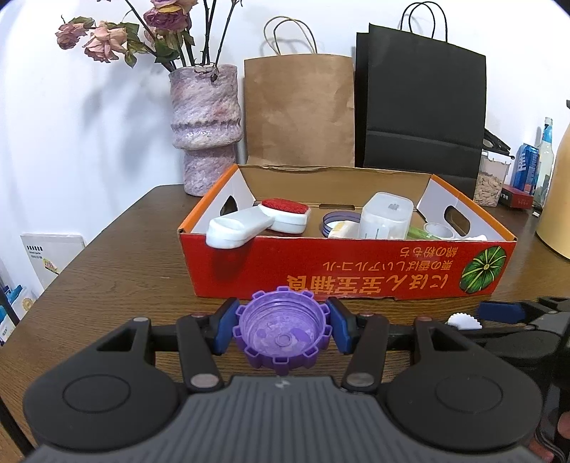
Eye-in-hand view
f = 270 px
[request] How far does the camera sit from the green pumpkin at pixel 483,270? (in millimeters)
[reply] 211 mm, roughly.
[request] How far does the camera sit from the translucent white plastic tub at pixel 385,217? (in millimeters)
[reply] 209 mm, roughly.
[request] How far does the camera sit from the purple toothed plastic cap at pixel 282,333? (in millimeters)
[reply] 126 mm, roughly.
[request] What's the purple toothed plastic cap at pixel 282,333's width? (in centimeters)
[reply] Maybe 4.5 cm.
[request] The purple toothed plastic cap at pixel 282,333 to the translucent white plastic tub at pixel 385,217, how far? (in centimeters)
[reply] 13.5 cm or so.
